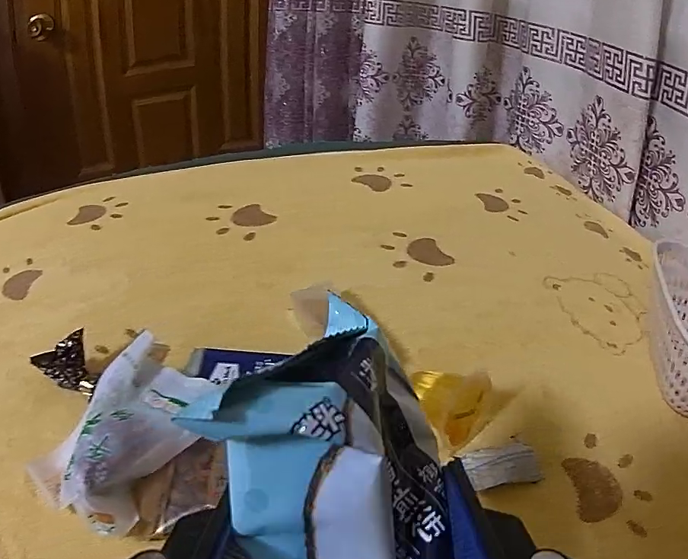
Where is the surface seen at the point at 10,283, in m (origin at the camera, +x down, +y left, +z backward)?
(-0.009, 0.293, -0.338)

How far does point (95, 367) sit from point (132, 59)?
1.08 meters

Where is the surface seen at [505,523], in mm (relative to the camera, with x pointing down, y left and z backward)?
(49, -33, -82)

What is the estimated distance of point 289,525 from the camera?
8.3 cm

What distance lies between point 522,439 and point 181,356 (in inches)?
8.59

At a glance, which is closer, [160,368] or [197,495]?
[197,495]

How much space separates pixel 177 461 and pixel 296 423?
14.9cm

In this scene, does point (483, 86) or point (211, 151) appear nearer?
point (483, 86)

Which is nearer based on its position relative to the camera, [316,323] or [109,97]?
[316,323]

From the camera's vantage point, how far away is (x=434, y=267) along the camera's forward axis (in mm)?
384

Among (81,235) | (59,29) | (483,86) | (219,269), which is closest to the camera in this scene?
(219,269)

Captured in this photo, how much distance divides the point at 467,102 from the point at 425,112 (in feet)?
0.62

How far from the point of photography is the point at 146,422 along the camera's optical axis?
0.21 meters

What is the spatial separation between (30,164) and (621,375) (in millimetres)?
1395

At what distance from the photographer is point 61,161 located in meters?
1.12

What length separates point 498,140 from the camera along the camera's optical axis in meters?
0.72

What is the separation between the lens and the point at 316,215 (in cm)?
43.8

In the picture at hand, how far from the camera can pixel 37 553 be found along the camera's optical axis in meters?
0.17

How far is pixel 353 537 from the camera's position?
0.08 metres

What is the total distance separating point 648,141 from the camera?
0.45m

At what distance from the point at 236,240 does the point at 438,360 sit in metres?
0.20

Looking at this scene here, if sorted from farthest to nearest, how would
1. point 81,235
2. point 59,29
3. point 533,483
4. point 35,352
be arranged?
point 59,29, point 81,235, point 35,352, point 533,483

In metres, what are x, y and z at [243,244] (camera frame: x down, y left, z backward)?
(-0.031, 0.085, -0.392)
